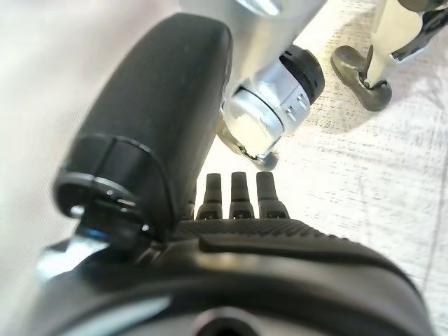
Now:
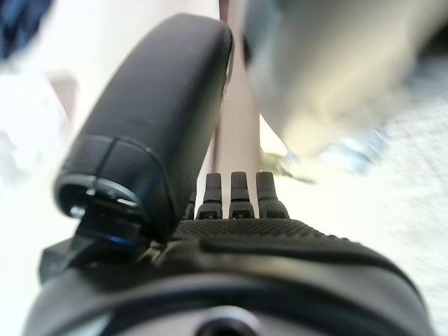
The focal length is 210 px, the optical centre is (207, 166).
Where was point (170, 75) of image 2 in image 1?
moved
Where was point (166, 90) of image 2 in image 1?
moved
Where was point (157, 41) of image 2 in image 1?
moved
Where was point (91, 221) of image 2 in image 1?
on the gripper
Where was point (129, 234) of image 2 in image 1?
on the gripper
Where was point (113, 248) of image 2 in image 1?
on the gripper
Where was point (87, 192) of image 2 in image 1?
on the gripper
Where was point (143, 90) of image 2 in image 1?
moved
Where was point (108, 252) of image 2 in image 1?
on the gripper
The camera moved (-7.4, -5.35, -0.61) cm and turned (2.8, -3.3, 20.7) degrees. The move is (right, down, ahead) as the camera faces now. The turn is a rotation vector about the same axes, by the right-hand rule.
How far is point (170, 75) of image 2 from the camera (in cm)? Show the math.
Same point in image 1: it moved, so can't triangulate
Depth: about 6.7 cm
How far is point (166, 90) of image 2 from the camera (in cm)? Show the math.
Same point in image 1: it moved, so can't triangulate
Depth: about 6.5 cm
